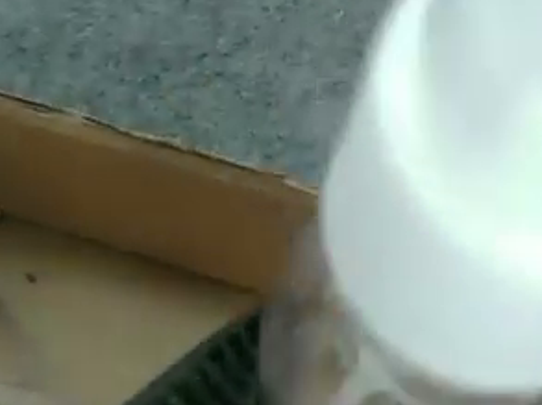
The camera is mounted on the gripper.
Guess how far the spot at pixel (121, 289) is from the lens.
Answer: 18.2 cm
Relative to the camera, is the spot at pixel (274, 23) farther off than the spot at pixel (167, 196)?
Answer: Yep
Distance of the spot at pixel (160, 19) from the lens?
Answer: 22.5 cm
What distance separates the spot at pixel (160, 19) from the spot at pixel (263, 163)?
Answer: 5.6 cm
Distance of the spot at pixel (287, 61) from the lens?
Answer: 21.2 cm
